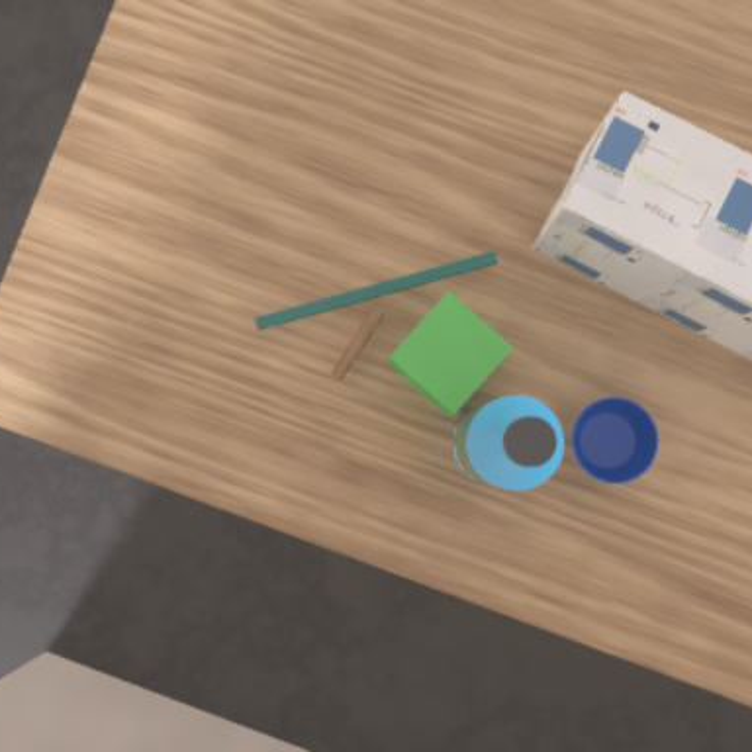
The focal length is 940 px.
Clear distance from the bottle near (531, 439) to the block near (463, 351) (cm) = 0.8
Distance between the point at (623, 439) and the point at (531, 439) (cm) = 21.8
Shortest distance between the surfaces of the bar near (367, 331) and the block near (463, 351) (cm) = 2.4
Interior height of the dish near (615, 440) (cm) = 2.3
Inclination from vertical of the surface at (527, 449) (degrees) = 90
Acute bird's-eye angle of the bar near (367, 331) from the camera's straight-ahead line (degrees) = 34
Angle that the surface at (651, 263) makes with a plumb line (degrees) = 1
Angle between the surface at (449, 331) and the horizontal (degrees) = 0
